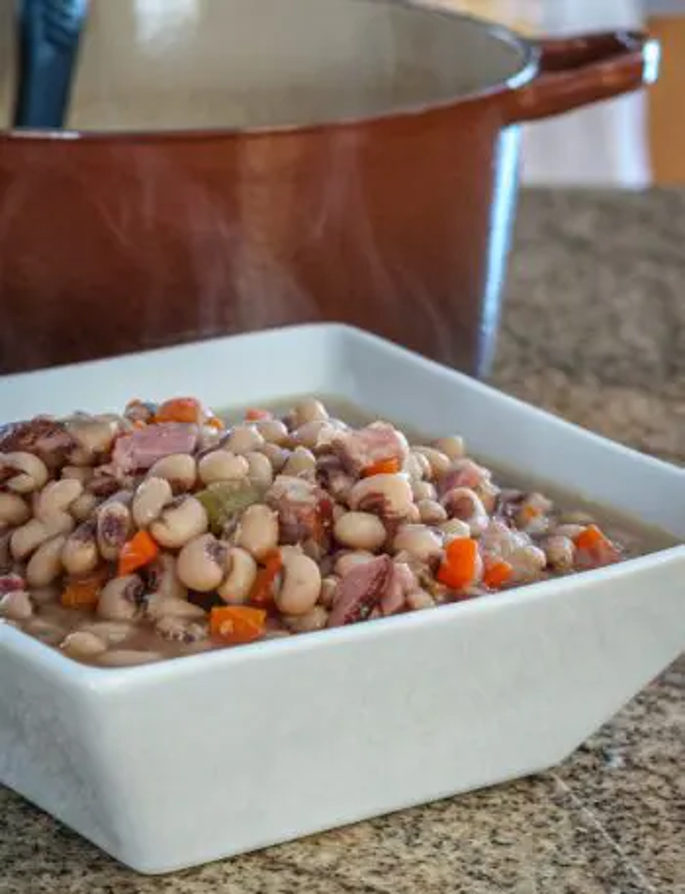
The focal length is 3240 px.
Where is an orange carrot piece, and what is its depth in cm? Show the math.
Location: (458, 564)
Edges: (451, 587), (468, 538)
Size in the image = √((468 − 451)² + (587 − 538)²) = 52 px
Physical size ≈ 1.1 cm
Depth = focal length × physical size ÷ size in the image = 3240 × 1.1 ÷ 52 = 68.5 cm
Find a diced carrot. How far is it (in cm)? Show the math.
Location: (237, 623)
Edges: (210, 623), (265, 625)
Size in the image = √((265 − 210)² + (625 − 623)²) = 55 px
Physical size ≈ 1.1 cm
Depth = focal length × physical size ÷ size in the image = 3240 × 1.1 ÷ 55 = 64.8 cm
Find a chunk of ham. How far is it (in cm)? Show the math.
Location: (370, 591)
Edges: (329, 615), (410, 570)
Size in the image = √((410 − 329)² + (615 − 570)²) = 93 px
Physical size ≈ 1.9 cm
Depth = focal length × physical size ÷ size in the image = 3240 × 1.9 ÷ 93 = 66.2 cm
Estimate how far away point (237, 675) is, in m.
0.64
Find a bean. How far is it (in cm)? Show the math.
Location: (128, 658)
Edges: (96, 660), (163, 656)
Size in the image = √((163 − 96)² + (660 − 656)²) = 67 px
Physical size ≈ 1.4 cm
Depth = focal length × physical size ÷ size in the image = 3240 × 1.4 ÷ 67 = 67.7 cm
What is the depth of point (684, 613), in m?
0.69
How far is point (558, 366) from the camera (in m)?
1.00
